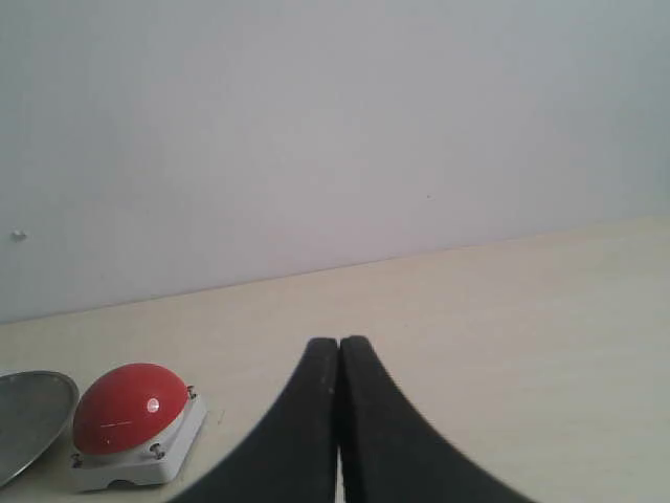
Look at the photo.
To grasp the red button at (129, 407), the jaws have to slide left.
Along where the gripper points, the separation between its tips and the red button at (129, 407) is 23 cm.
